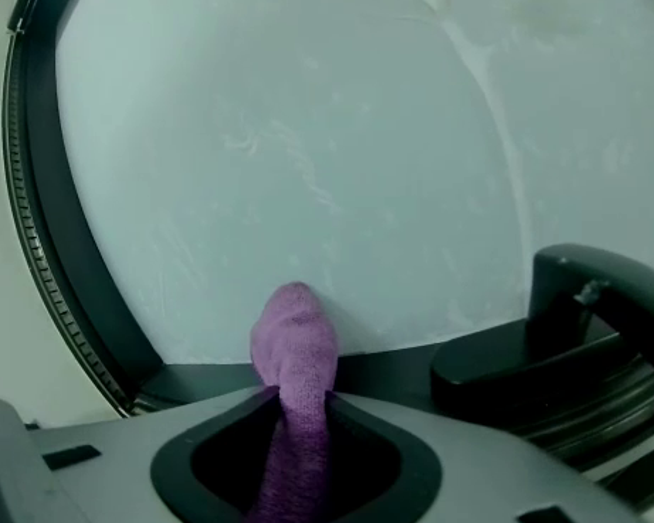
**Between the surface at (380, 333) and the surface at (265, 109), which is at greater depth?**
The surface at (380, 333) is further.

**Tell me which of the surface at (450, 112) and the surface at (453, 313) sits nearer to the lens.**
Looks like the surface at (450, 112).

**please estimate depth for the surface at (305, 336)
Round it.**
About 11 centimeters from the camera.

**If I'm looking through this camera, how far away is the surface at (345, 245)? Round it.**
Around 12 centimeters.

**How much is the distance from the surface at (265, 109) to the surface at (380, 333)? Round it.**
approx 15 centimeters

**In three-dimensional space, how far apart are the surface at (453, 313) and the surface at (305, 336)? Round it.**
Best guess: 9 centimeters.

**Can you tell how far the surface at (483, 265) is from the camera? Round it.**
Maybe 10 centimeters.

